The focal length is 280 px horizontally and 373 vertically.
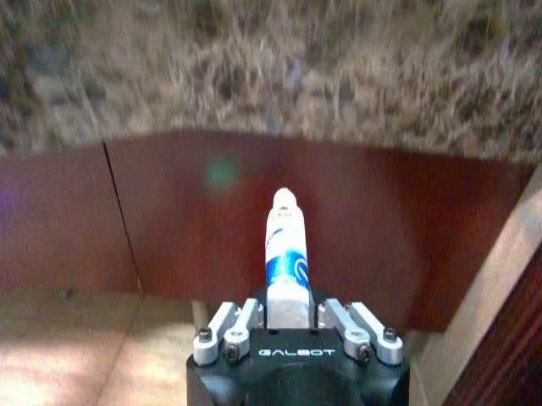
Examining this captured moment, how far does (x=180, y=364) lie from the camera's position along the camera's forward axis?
0.768 metres

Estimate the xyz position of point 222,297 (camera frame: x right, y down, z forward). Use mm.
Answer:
(-114, 150, 624)

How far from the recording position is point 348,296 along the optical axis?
0.591m

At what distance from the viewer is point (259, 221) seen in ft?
1.752

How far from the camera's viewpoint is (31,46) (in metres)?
0.321

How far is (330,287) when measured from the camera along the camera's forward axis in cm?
58.2

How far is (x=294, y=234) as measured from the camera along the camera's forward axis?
0.802ft

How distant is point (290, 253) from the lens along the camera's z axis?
0.741ft

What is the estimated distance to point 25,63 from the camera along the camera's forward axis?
33.2 cm

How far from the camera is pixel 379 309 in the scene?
60.3 cm
